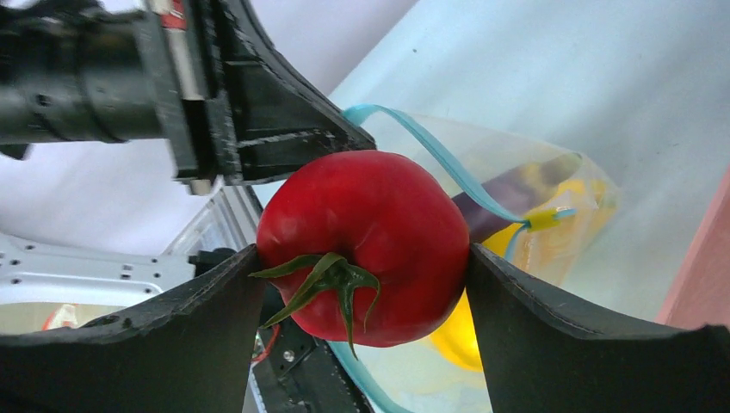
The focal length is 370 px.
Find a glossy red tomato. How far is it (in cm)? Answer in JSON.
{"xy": [380, 216], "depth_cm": 11.9}
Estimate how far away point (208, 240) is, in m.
0.700
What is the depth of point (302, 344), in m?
0.486
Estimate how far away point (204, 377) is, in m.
0.090
